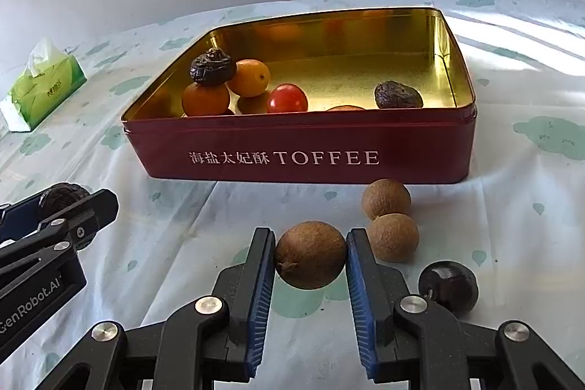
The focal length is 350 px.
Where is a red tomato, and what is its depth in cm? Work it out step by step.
Pixel: (288, 99)
Edges: (269, 98), (306, 98)
Size in the image = 306 - 269 = 37 px
Actual size ≈ 2.8 cm
Depth = focal length · actual size / size in the image = 350 · 2.8 / 37 = 26.5 cm
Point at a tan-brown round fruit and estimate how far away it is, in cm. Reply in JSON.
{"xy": [310, 259], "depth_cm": 10.9}
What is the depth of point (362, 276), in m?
0.091
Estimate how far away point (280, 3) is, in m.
0.541
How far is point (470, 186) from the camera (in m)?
0.186
